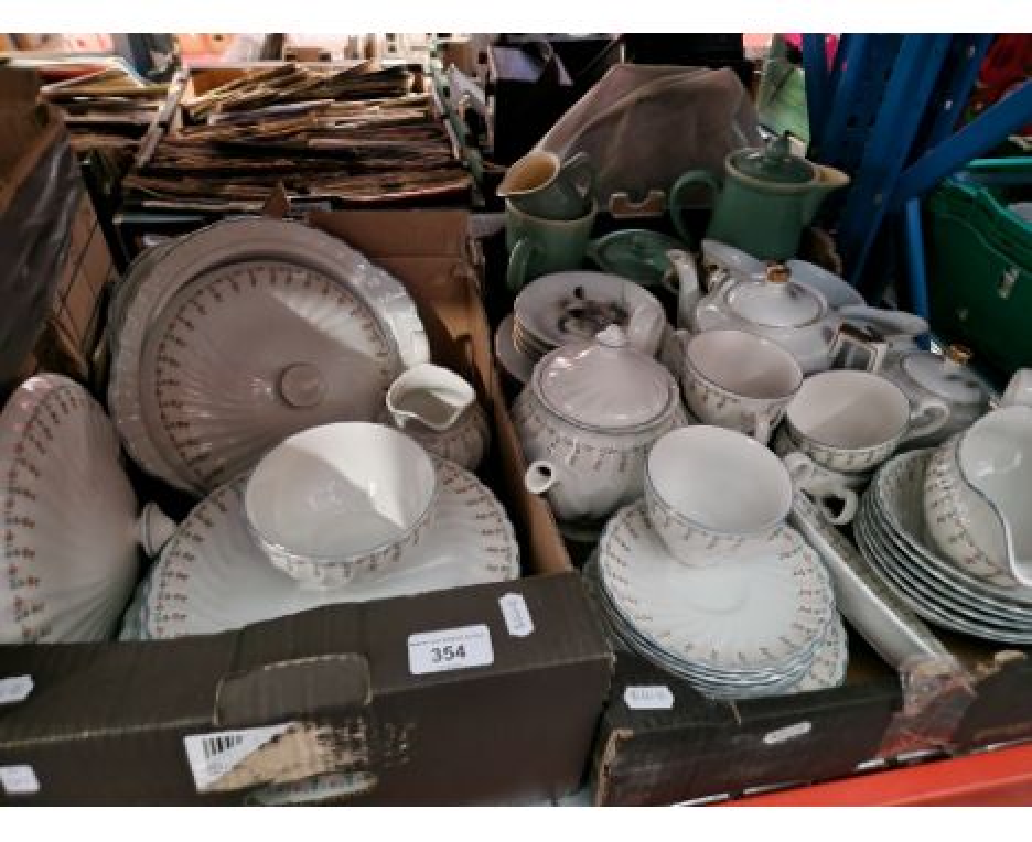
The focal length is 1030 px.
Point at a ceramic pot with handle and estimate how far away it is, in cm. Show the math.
Pixel: (768, 314)
Endpoints: (678, 281), (883, 353)
Apparent size = sqrt((883 - 678)^2 + (353 - 281)^2) = 217 px
Real size ≈ 19.0 cm
Distance from the camera = focal length * real size / apparent size = 1030 * 19.0 / 217 = 90.2 cm
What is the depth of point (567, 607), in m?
0.65
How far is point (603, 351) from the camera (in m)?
0.81
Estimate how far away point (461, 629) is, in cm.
63.2
